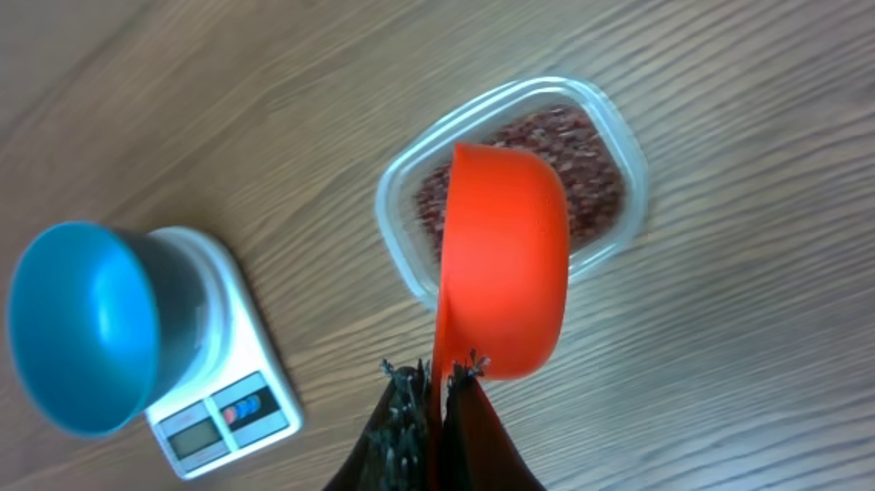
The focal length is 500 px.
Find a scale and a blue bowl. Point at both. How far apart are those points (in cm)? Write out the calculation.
Scale: at (227, 411), depth ≈ 44.1 cm
Blue bowl: at (105, 299), depth ≈ 45.4 cm
Difference across the image ≈ 15.4 cm
Depth difference = 45.4 - 44.1 = 1.3 cm
Distance = √(difference across the image² + depth difference²) = √(15.4² + 1.3²) = 15.5 cm
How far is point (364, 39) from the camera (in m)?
0.412
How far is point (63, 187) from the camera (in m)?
0.539
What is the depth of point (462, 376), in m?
0.085
